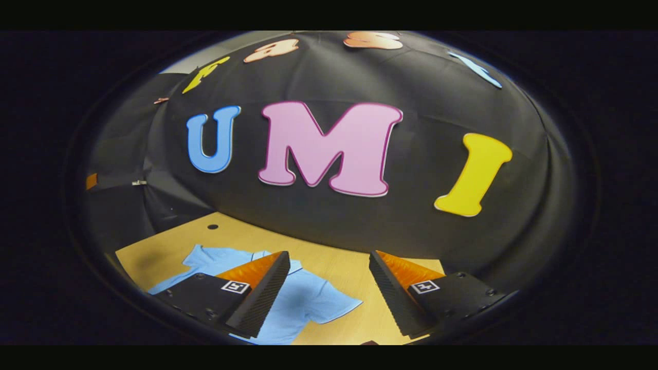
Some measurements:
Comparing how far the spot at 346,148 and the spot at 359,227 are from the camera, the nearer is the spot at 346,148.
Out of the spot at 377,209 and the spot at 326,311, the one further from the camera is the spot at 377,209.
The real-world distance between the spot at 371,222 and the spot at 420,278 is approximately sixteen inches.
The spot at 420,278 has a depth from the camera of three inches.
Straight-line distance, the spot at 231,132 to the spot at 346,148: fifteen inches.
